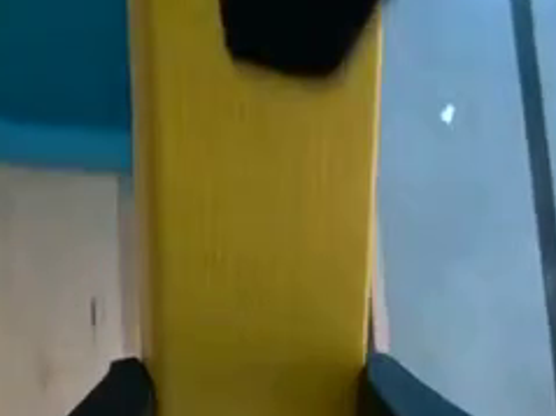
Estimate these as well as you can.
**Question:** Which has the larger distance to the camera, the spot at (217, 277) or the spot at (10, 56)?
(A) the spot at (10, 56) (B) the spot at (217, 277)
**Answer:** A

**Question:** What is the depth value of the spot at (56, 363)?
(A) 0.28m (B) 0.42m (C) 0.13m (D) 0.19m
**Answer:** A

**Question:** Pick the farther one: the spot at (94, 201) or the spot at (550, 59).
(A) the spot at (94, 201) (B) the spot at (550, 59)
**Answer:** B

